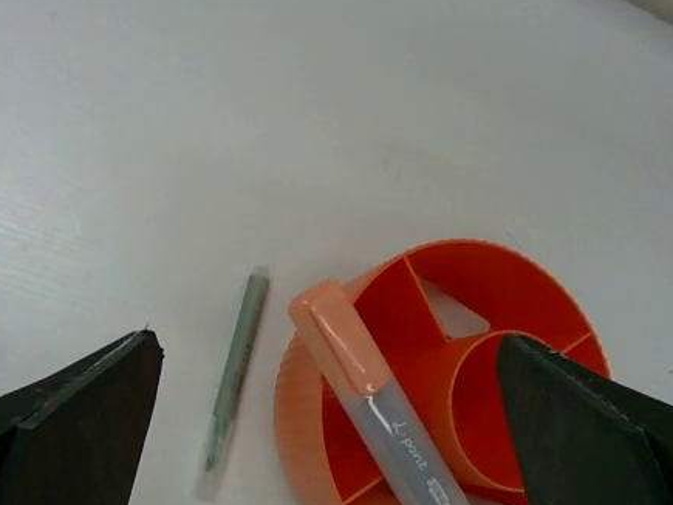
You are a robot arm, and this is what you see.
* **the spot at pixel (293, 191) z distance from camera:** 13.9 inches
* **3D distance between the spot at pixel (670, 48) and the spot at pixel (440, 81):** 9.4 inches
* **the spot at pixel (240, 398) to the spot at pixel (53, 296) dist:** 4.2 inches
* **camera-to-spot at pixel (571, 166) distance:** 17.3 inches
